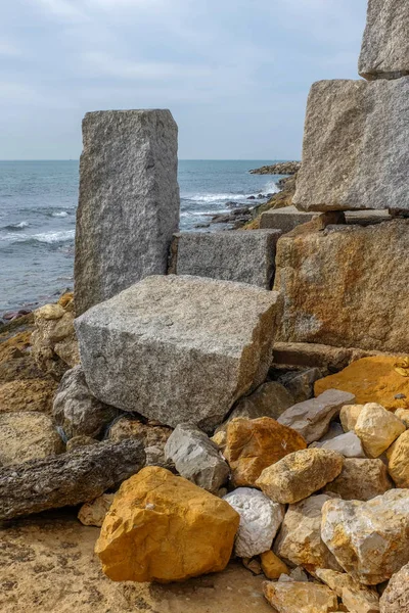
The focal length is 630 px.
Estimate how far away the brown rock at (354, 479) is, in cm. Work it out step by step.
Edges: (327, 485), (392, 487)
Actual span ≈ 27.2 cm
Span in pixels = sqrt((392 - 327)^2 + (487 - 485)^2) = 65 px
Distance = focal length * actual span / span in pixels = 630 * 27.2 / 65 = 263.6 cm
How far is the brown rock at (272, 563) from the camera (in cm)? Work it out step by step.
Edges: (265, 551), (278, 579)
Actual span ≈ 11.7 cm
Span in pixels = sqrt((278 - 265)^2 + (579 - 551)^2) = 31 px
Distance = focal length * actual span / span in pixels = 630 * 11.7 / 31 = 237.8 cm
